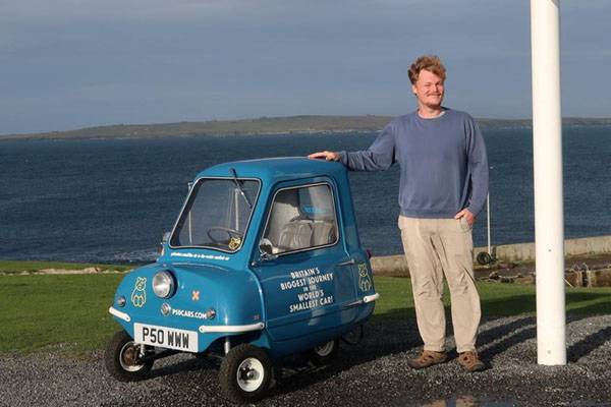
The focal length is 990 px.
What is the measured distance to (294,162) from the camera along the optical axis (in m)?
8.69

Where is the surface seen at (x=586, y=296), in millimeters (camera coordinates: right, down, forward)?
(4991, 1658, 17656)

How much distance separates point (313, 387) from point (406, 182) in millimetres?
1932

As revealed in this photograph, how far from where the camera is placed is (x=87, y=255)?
177 ft

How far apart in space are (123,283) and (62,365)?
5.04ft

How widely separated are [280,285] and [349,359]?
1.48 meters

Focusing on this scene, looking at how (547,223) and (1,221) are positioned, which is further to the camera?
(1,221)

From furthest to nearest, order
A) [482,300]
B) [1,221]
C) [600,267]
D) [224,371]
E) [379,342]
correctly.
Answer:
[1,221] > [600,267] > [482,300] > [379,342] > [224,371]

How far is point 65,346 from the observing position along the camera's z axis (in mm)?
10438

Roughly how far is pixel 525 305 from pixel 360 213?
2247 inches

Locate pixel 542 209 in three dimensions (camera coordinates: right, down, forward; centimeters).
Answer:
(201, 5, 841)

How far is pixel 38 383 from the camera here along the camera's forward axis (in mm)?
8664

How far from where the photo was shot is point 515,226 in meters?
63.2

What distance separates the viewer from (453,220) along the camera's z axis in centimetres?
838

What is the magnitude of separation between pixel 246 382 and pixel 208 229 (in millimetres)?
1472

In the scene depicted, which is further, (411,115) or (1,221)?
(1,221)

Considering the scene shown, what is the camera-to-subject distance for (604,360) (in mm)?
8641

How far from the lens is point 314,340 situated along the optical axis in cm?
836

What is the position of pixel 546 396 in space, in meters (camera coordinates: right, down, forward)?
(1.84, 1.47, 7.57)

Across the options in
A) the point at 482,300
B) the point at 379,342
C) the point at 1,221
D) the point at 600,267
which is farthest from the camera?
the point at 1,221

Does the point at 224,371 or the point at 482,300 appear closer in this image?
the point at 224,371

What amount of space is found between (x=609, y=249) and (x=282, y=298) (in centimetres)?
3553

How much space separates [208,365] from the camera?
897cm
